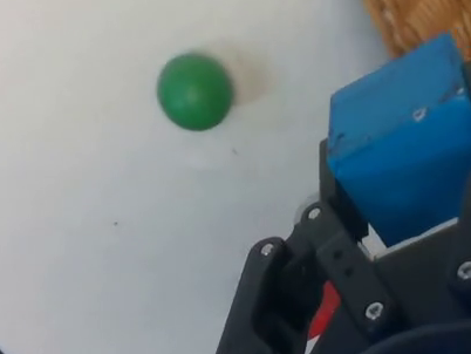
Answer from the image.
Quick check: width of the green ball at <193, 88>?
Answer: 4.2 cm.
